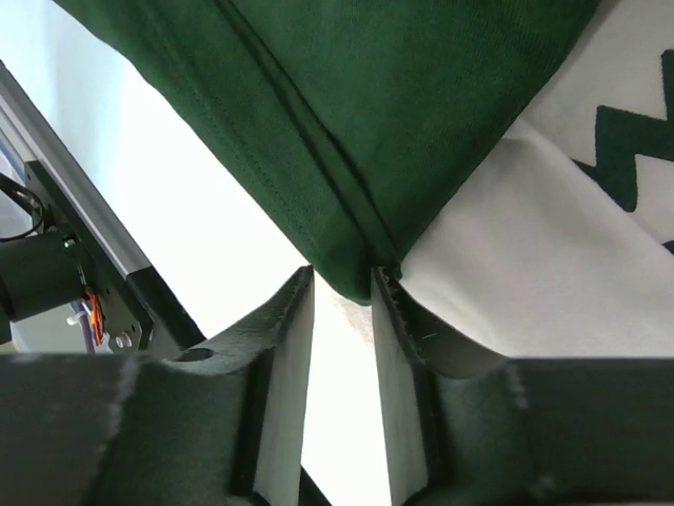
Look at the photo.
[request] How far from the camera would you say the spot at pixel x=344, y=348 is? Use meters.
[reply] About 0.191 m.
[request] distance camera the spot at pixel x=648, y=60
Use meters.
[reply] About 0.101 m.
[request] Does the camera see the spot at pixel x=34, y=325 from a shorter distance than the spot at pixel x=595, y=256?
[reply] No.
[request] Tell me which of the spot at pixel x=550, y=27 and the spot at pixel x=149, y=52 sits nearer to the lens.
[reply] That's the spot at pixel x=550, y=27.
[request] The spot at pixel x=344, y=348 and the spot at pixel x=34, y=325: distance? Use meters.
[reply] Roughly 0.270 m in a straight line.
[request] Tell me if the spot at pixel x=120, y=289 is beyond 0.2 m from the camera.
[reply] Yes.
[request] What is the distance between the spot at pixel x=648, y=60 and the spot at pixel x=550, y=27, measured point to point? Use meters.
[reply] 0.025 m or so.
